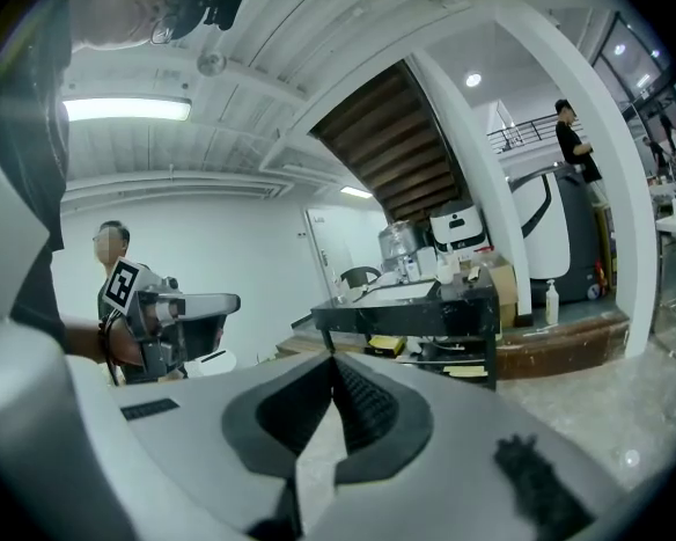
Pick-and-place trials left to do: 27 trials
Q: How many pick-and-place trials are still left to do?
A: There are 27 trials left to do.
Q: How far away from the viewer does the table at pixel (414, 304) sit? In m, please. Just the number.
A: 0.68
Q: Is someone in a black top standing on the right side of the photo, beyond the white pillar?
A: Yes, someone is.
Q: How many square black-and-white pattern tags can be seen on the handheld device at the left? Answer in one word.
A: One
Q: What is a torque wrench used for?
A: It is used to tighten a bolt or nut to a set amount of torque.
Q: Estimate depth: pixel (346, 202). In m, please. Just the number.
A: 4.28
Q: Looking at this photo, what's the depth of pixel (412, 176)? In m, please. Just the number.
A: 2.32
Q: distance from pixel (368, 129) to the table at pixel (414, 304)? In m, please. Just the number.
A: 2.10
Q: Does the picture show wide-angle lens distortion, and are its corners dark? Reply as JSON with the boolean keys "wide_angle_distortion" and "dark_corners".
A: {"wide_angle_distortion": true, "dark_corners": true}
